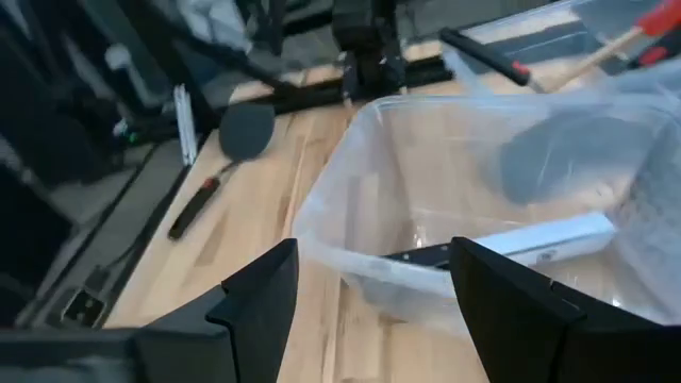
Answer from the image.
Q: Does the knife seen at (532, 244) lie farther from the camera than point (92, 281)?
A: no
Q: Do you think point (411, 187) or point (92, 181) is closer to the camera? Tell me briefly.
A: point (411, 187)
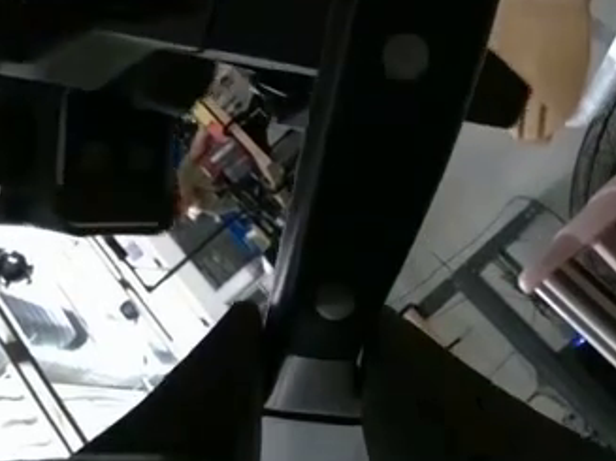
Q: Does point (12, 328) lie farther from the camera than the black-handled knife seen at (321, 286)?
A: yes
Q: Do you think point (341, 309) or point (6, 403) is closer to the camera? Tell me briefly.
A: point (341, 309)
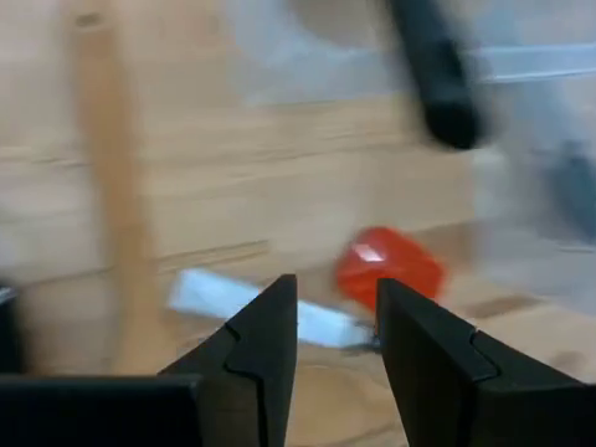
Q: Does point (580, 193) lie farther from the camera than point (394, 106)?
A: yes
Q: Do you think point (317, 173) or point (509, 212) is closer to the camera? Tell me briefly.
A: point (317, 173)
